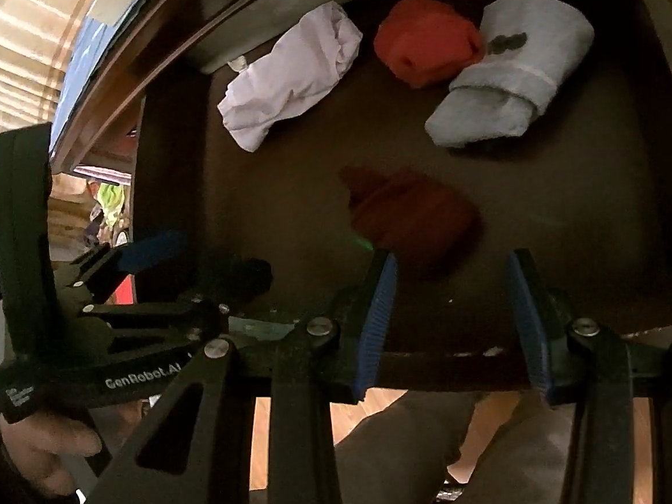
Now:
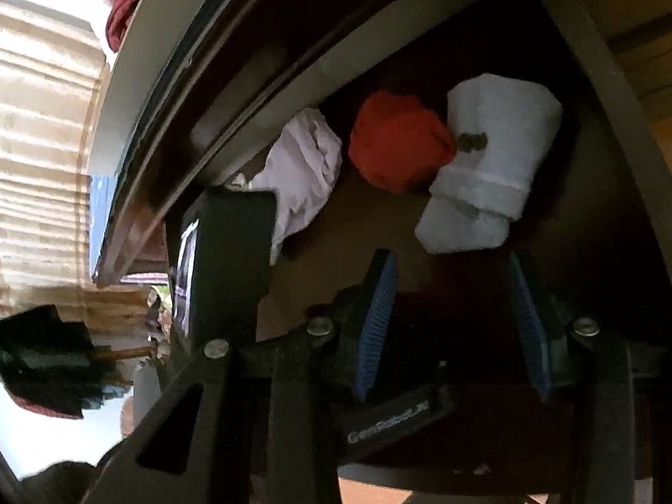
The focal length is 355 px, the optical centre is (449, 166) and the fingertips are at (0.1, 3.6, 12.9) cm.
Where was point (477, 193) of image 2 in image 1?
[511, 79]
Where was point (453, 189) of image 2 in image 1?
[483, 78]
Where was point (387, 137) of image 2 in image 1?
[425, 26]
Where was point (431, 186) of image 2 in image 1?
[452, 83]
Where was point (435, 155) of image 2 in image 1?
[464, 54]
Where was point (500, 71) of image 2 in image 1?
out of view
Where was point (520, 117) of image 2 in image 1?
[559, 29]
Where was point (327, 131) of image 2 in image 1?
[350, 24]
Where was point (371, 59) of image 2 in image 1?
out of view
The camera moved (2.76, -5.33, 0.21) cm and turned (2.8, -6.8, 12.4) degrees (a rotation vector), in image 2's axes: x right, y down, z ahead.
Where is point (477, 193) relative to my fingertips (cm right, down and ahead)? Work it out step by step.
In image 1: (511, 79)
Lens distortion: small
Corrected for the turn = (511, 79) rotated by (-2.8, 6.8, -12.4) degrees = (535, 79)
Disparity in y = 79 - 193 = -114 px
Pixels from centre = 79 - 166 = -87 px
Depth = (focal length × move down - pixels from centre × move ahead) / disparity = (355 × (-5.33) - (-87) × 0.21) / (-114) = (-1892.15 - (-18.27)) / (-114) = -1873.88 / (-114) = 16.4 cm
Right of the camera = (x - centre x) × depth / focal length = (477 - 449) × 16.4 / 355 = 1.3 cm
Down from the camera = (y - centre y) × depth / focal length = (193 - 166) × 16.4 / 355 = 1.2 cm
Offset = (right, down, depth) - fingertips = (1.3, 1.2, 16.4) - (0.1, 3.6, 12.9) = (1.2, -2.4, 3.5) cm
Between the fingers? no
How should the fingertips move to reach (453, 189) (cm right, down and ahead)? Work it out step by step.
In image 1: (483, 78)
Lens distortion: small
Corrected for the turn = (483, 78) rotated by (-2.8, 6.8, -12.4) degrees = (507, 85)
Disparity in y = 85 - 189 = -104 px
Pixels from centre = 85 - 166 = -81 px
Depth = (focal length × move down - pixels from centre × move ahead) / disparity = (355 × (-5.33) - (-81) × 0.21) / (-104) = (-1892.15 - (-17.01)) / (-104) = -1875.14 / (-104) = 18.0 cm
Right of the camera = (x - centre x) × depth / focal length = (453 - 449) × 18.0 / 355 = 0.2 cm
Down from the camera = (y - centre y) × depth / focal length = (189 - 166) × 18.0 / 355 = 1.2 cm
Offset = (right, down, depth) - fingertips = (0.2, 1.2, 18.0) - (0.1, 3.6, 12.9) = (0.1, -2.4, 5.1) cm
Between the fingers? no
